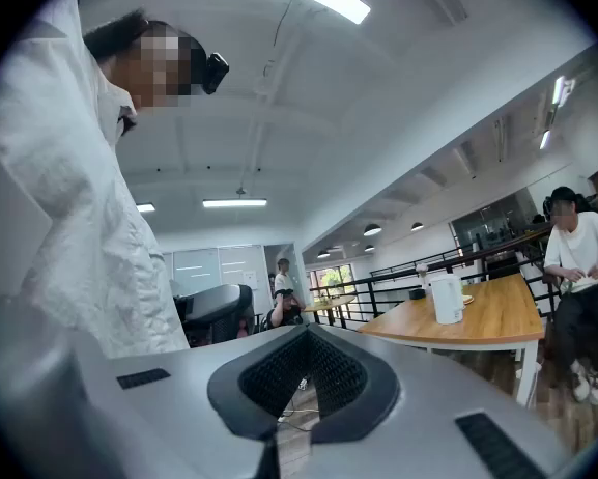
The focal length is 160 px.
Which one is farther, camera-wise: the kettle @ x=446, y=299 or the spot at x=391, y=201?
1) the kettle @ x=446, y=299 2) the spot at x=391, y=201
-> 2) the spot at x=391, y=201
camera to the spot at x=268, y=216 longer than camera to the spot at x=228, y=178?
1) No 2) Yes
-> 2) Yes
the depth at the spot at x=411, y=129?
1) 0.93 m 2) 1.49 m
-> 2) 1.49 m
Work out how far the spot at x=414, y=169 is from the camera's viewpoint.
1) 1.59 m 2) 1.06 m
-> 1) 1.59 m
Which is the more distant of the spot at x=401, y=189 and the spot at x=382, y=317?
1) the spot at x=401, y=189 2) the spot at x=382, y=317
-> 1) the spot at x=401, y=189
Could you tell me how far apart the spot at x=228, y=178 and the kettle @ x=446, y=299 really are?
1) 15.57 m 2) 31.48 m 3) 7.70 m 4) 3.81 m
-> 4) 3.81 m
